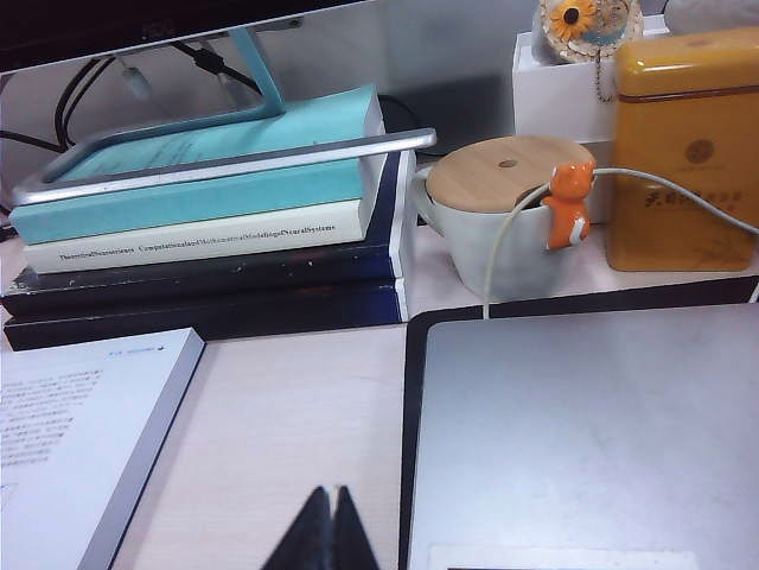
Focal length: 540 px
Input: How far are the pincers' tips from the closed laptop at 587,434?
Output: approx. 6.5 in
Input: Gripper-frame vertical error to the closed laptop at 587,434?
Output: down by 3.6 in
